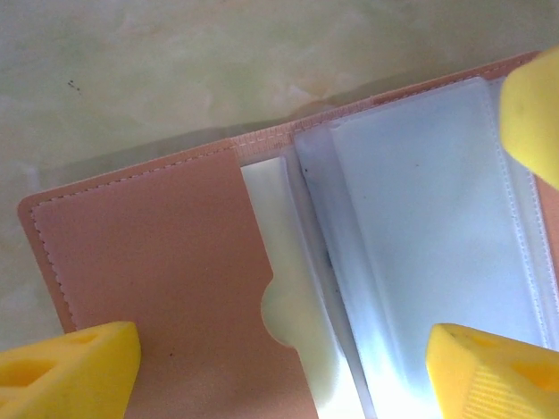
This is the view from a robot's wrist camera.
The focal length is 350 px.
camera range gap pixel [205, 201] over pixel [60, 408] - 0.038 metres
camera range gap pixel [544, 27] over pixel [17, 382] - 0.047 metres
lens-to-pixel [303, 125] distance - 0.109 metres
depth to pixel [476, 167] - 0.106 metres
